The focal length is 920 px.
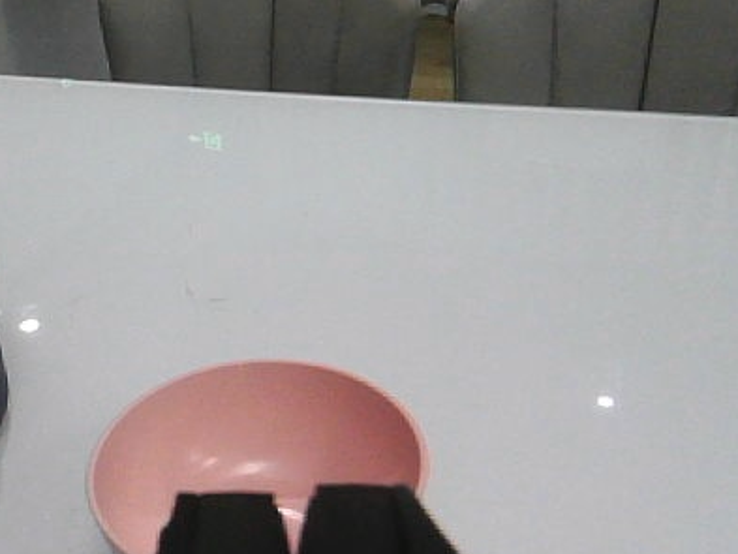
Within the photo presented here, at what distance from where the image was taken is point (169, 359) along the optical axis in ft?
1.720

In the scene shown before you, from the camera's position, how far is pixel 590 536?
411 mm

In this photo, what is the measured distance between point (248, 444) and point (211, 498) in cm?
31.9

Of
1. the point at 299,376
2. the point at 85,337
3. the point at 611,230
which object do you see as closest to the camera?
the point at 299,376

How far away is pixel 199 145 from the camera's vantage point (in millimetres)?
824

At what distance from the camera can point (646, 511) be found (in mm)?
426

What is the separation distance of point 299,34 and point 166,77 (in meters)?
0.210

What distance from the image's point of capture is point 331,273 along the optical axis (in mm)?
616

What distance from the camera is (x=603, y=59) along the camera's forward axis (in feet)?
4.092

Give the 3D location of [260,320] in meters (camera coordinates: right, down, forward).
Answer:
(-0.067, 0.026, 0.563)

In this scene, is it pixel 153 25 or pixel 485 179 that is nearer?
pixel 485 179

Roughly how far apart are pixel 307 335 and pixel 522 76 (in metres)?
0.777

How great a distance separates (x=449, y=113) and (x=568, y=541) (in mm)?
549

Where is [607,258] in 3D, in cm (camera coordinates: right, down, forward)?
(15.6, -1.2, 63.5)

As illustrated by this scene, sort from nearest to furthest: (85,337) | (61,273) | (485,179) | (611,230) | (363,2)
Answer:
(85,337)
(61,273)
(611,230)
(485,179)
(363,2)

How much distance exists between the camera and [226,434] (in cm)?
41.5

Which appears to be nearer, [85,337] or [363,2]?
[85,337]

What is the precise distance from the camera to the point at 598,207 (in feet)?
2.315

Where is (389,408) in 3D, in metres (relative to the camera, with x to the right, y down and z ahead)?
(0.009, 0.057, 0.398)

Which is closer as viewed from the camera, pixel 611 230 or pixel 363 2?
pixel 611 230

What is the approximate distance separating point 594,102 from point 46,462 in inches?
39.04

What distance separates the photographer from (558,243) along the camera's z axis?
654mm

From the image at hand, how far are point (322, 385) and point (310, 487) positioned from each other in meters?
0.046
